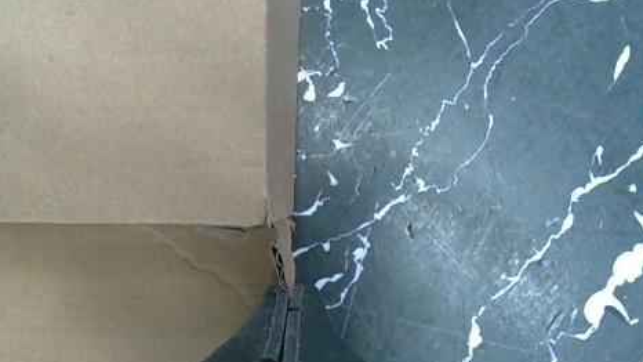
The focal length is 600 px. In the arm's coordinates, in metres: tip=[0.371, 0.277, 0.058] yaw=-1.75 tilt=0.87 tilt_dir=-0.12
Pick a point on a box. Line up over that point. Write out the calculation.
Box: pixel (61, 17)
Spot straight below the gripper: (301, 278)
Error right in the image ≈ -0.046 m
Error up in the image ≈ 0.062 m
Image right, in the arm's axes = (cos(yaw), sin(yaw)) = (cos(-1.75), sin(-1.75)) = (-0.178, -0.984)
Image up, in the arm's axes = (-sin(yaw), cos(yaw)) = (0.984, -0.178)
Move = error right * image right + error up * image up = -0.046 * (-0.178, -0.984) + 0.062 * (0.984, -0.178) = (0.069, 0.034) m
Target = tip + move = (0.371, 0.277) + (0.069, 0.034) = (0.440, 0.311) m
Distance to move = sqrt(0.069^2 + 0.034^2) = 0.077 m
Lined up to begin with (within 0.02 m)? 0.077 >= 0.02, so no
